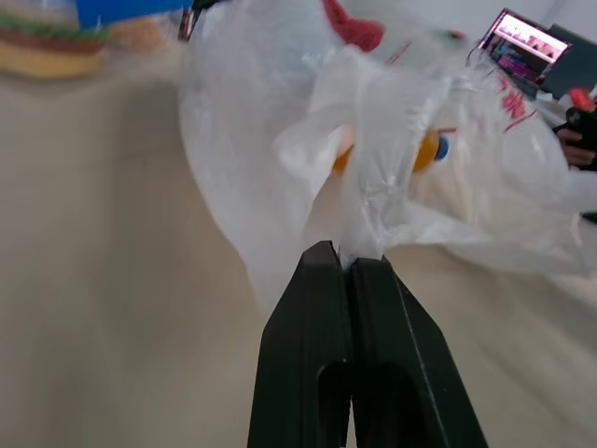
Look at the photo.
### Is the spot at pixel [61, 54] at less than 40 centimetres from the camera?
Yep.

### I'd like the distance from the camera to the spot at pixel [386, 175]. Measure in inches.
Depth: 3.7 inches.

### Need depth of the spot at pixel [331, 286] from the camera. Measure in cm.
I'd estimate 7.1 centimetres.

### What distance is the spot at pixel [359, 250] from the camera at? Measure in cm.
8.3 centimetres or so.

